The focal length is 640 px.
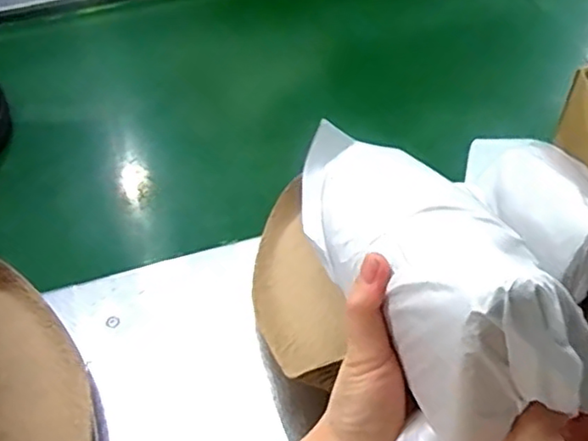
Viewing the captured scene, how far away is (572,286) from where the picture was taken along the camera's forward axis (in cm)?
58.6

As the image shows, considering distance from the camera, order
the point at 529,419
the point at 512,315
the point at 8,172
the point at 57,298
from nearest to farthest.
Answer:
1. the point at 512,315
2. the point at 529,419
3. the point at 57,298
4. the point at 8,172

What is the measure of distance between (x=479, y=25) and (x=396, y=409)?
77.1 cm

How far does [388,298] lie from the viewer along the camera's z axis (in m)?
0.318

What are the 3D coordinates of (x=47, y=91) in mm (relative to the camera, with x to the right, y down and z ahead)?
(-337, -176, 876)

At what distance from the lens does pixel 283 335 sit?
0.538 metres

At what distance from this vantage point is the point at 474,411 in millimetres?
275

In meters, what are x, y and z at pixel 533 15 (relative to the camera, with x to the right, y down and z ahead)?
(0.346, -0.295, 0.956)

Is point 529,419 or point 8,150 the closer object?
point 529,419

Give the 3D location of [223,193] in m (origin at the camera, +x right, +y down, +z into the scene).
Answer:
(-0.091, -0.034, 0.821)

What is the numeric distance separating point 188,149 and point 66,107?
17.7cm

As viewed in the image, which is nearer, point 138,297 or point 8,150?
point 138,297

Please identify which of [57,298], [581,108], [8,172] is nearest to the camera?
[57,298]

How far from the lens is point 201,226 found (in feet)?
2.602

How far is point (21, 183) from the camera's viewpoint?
762 millimetres

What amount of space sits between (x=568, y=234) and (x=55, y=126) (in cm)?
63.2

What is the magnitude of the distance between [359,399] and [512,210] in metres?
0.377

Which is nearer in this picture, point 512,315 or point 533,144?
point 512,315

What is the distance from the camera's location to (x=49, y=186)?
775 mm

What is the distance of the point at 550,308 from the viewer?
255 mm

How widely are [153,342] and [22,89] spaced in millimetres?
457

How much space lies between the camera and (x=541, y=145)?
2.337 ft

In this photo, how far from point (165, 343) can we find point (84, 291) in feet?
0.317
